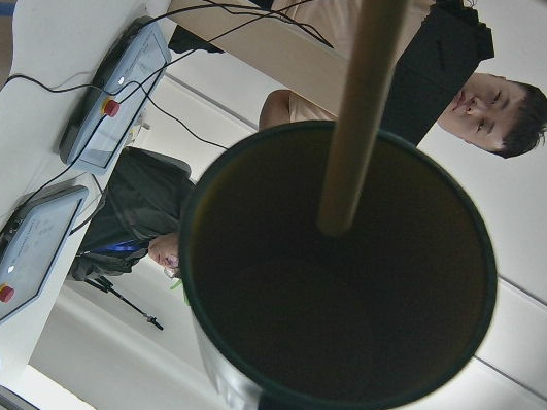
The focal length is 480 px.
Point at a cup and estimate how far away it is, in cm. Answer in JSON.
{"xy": [319, 327], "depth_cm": 17.6}
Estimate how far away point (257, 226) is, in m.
0.16
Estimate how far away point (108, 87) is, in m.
0.81
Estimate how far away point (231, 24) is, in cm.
91.4
